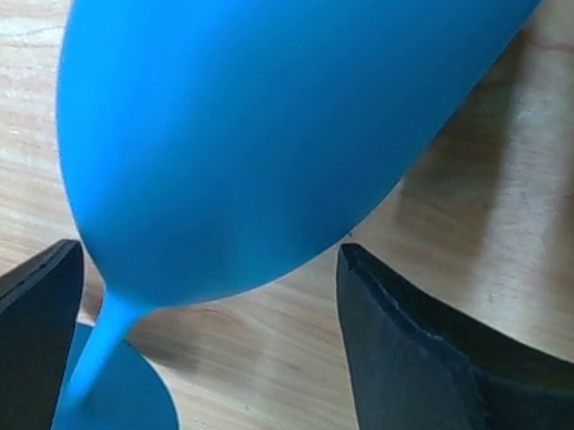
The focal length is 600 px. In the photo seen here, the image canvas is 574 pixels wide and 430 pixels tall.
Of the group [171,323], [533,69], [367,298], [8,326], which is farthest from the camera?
[171,323]

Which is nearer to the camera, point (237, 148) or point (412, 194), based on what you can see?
point (237, 148)

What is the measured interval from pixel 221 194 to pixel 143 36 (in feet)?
0.102

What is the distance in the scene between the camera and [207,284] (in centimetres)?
12.7

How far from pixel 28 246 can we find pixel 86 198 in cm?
10.9

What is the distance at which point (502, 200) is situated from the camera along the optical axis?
0.553 ft

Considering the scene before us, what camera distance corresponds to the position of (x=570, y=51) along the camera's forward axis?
151 millimetres

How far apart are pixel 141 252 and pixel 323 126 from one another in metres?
0.047

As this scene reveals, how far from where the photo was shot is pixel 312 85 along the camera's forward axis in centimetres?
9.4

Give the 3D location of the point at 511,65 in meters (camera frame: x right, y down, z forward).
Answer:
(0.057, -0.038, 0.155)

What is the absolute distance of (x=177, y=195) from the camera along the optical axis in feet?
0.357

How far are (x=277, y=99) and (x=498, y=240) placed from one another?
0.102 meters

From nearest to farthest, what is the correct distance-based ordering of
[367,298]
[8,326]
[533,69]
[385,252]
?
[8,326]
[367,298]
[533,69]
[385,252]

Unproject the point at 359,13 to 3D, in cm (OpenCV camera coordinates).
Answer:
(1.1, -3.0, 8.7)

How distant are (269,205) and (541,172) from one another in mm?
89

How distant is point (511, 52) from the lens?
0.154 m

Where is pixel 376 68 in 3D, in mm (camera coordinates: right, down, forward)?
(14, -23, 93)

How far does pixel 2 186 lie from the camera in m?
0.205

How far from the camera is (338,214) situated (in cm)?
11.7

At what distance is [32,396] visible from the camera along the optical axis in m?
0.111

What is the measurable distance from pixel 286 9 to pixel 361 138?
2.7 centimetres

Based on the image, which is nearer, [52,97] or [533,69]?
[533,69]

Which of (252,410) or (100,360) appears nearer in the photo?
(100,360)
